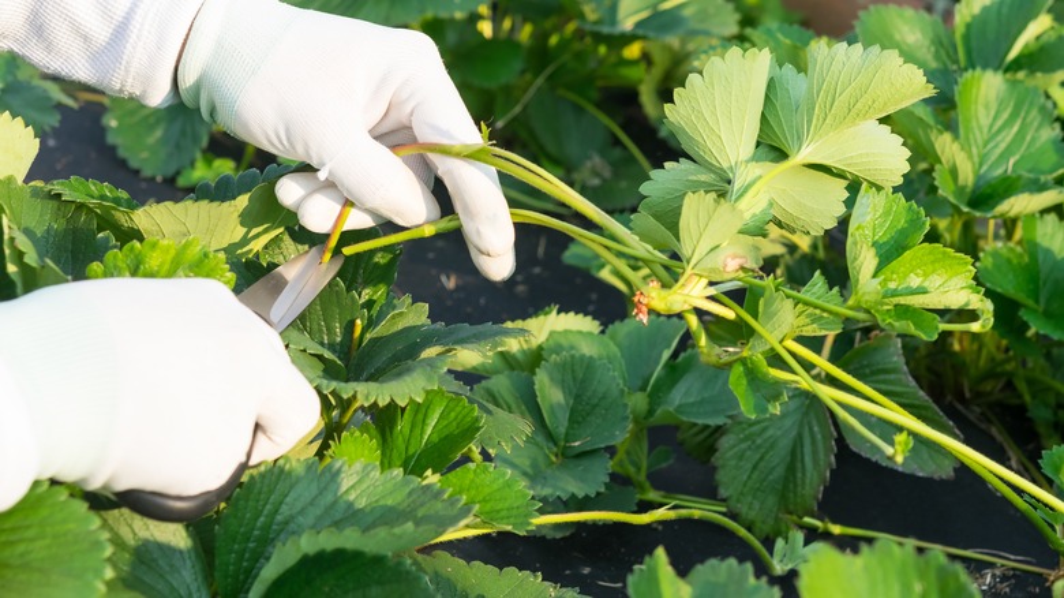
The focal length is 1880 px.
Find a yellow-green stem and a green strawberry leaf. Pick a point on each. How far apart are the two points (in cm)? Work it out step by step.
Yellow-green stem: pixel (637, 520), depth ≈ 101.6 cm
Green strawberry leaf: pixel (218, 221), depth ≈ 91.3 cm
Offset in the image plane ≈ 26.2 cm
Depth offset = 101.6 - 91.3 = 10.3 cm
Straight-line distance = √(offset in the image plane² + depth offset²) = √(26.2² + 10.3²) = 28.2 cm
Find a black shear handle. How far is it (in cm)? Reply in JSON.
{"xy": [180, 503], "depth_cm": 78.3}
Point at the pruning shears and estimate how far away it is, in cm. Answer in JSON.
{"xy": [278, 316], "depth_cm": 87.6}
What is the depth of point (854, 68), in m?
0.870
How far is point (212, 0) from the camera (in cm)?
96.3
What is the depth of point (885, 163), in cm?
88.6
